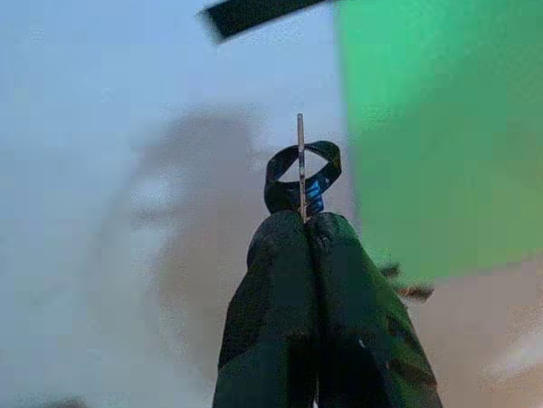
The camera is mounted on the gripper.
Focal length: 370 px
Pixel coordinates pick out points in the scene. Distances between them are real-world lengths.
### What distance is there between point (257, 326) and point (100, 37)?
Somewhere around 18.3 centimetres.

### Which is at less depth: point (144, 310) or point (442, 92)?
Point (442, 92) is nearer the lens.

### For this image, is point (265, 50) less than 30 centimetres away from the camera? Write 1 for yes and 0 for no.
1

